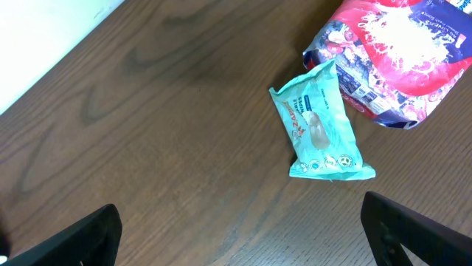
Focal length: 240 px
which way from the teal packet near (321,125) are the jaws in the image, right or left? Left
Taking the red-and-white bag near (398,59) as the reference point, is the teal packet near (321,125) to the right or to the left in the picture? Left
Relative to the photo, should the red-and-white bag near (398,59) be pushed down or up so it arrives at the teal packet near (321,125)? Down
